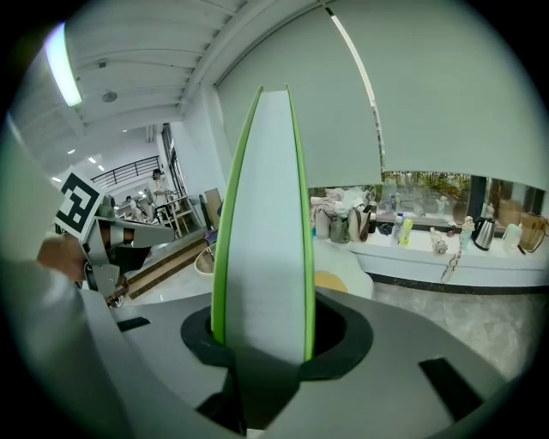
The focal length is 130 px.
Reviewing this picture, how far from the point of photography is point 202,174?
2.149 m

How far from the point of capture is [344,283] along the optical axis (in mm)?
768

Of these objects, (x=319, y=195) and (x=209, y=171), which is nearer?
(x=319, y=195)

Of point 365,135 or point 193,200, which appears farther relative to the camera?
point 193,200

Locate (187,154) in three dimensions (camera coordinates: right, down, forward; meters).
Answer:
(-1.914, -1.414, 2.318)

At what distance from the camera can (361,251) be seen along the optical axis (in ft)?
2.914

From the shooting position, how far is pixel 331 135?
87.3 cm

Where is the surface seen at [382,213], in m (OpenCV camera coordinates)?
(1.043, -0.067, 1.064)

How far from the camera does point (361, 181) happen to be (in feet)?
2.899

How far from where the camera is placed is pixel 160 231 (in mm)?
172

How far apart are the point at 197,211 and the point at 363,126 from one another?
3021mm

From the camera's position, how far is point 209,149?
66.04 inches

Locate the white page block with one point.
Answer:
[261,214]

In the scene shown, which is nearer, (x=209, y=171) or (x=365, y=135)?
(x=365, y=135)

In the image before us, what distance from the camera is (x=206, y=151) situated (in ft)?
5.751

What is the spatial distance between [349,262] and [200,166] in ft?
8.618

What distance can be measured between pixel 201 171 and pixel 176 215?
1062 mm

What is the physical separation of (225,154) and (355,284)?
2.083 metres
